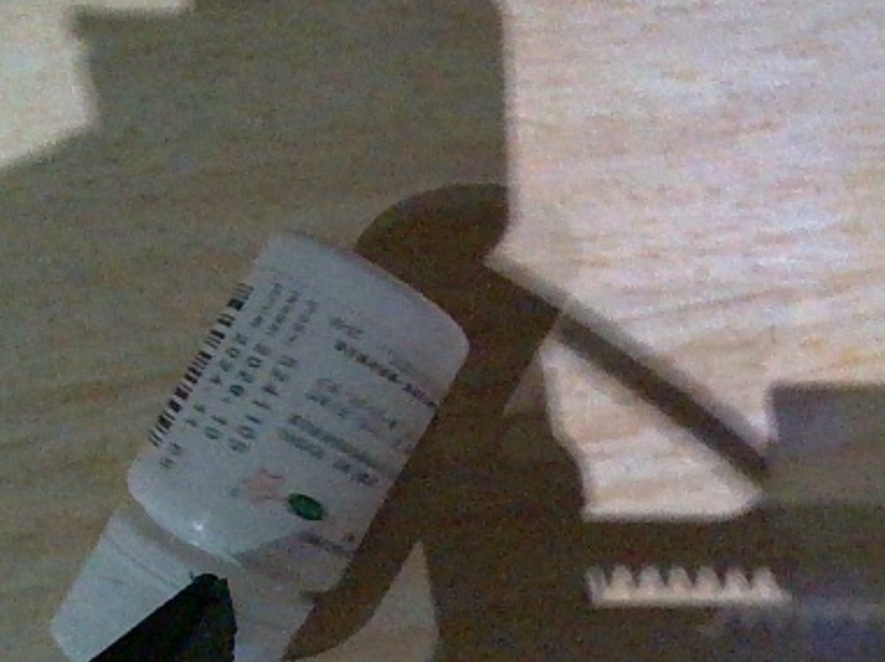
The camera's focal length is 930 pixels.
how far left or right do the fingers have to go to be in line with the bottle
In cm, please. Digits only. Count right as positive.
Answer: -3.5
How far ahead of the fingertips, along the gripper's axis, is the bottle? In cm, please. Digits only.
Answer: 1.3
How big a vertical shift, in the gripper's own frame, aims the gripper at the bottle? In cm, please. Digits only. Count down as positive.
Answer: -1.5
